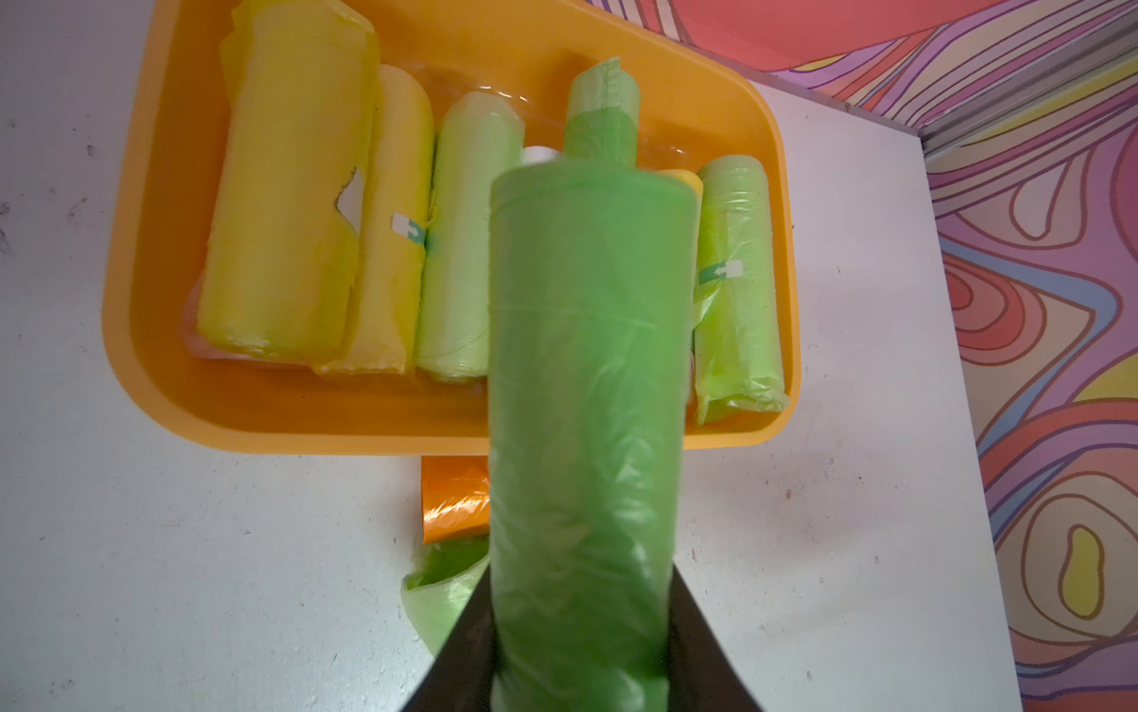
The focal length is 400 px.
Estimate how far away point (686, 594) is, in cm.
7.7
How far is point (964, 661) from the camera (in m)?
0.404
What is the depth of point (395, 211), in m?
0.198
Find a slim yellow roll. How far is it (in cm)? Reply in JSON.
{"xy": [377, 349], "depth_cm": 18.6}
